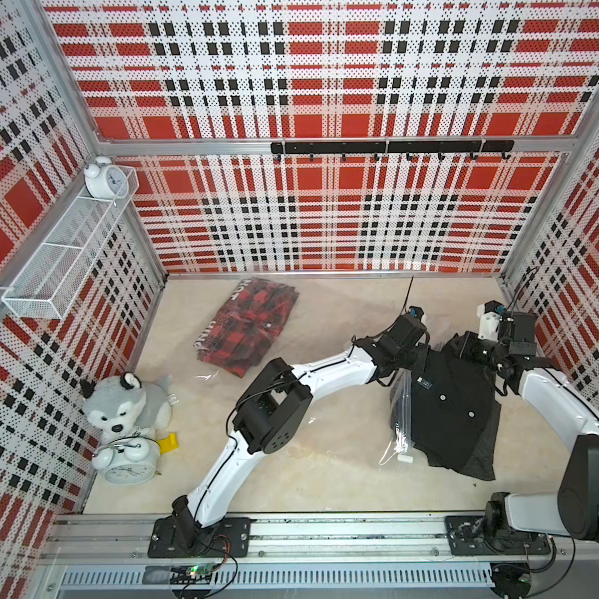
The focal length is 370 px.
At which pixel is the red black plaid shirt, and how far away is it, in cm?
(237, 336), 103.9 cm
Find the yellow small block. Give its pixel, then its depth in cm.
(171, 444), 85.5 cm
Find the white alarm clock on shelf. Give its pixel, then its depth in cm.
(104, 179), 81.3 cm
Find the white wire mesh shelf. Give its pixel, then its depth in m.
(78, 248), 0.710 m
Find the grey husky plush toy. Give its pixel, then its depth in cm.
(123, 406), 74.3 cm
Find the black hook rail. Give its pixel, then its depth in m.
(474, 148), 0.904 m
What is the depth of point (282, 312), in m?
1.10
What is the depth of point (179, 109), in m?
0.86
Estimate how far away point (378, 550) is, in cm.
74.0
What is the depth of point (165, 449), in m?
0.87
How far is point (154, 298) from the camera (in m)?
1.25
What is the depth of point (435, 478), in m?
0.83
